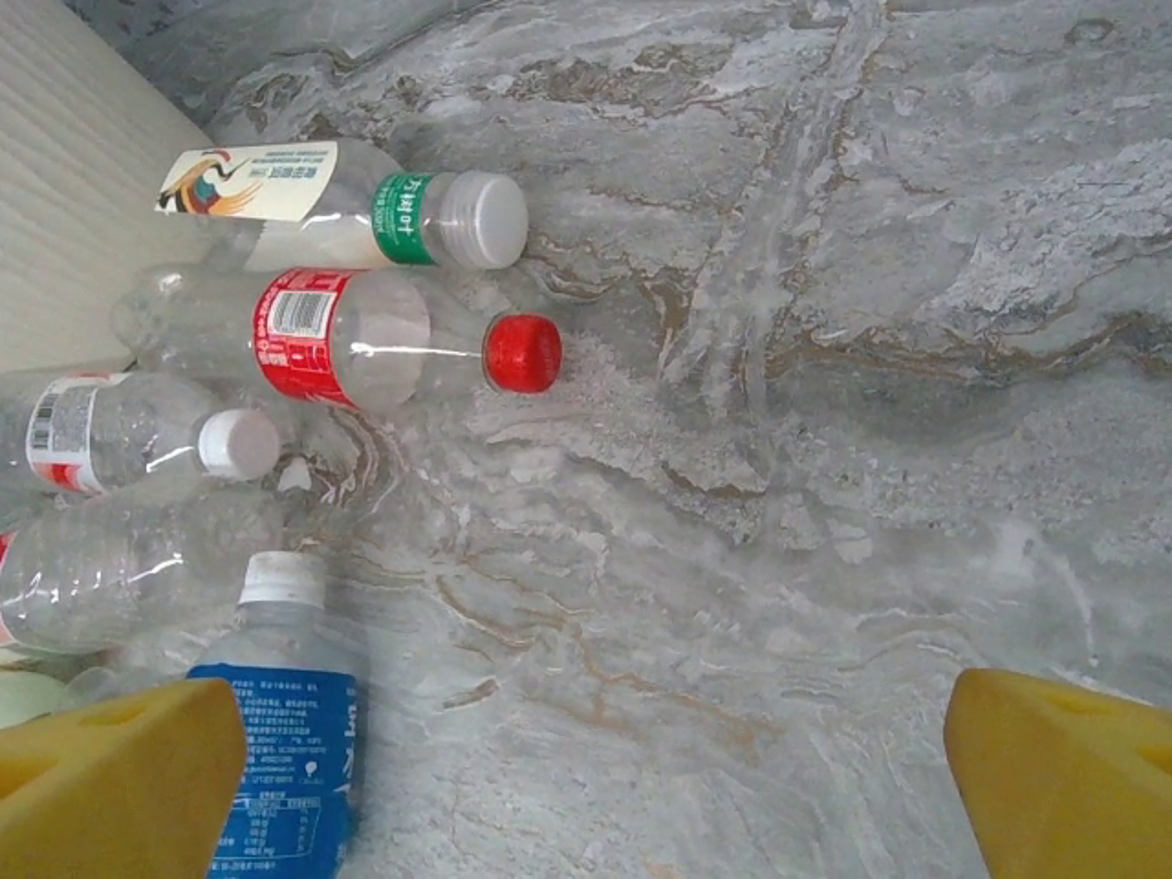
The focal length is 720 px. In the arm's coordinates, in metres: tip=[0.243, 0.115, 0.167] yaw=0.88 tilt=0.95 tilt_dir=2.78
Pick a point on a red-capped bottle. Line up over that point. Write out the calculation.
Red-capped bottle: at (359, 339)
Spot straight below the gripper: (803, 740)
Error right in the image ≈ -0.138 m
Error up in the image ≈ 0.148 m
Image right, in the arm's axes = (cos(yaw), sin(yaw)) = (cos(0.88), sin(0.88)) = (0.637, 0.771)
Image up, in the arm's axes = (-sin(yaw), cos(yaw)) = (-0.771, 0.637)
Move = error right × image right + error up × image up = -0.138 × (0.637, 0.771) + 0.148 × (-0.771, 0.637) = (-0.202, -0.012) m
Target = tip + move = (0.243, 0.115) + (-0.202, -0.012) = (0.041, 0.103) m
Length of the move = √((-0.202)² + (-0.012)²) = 0.202 m
Lined up before moving (within 0.02 m)? 0.202 ≥ 0.02, so no
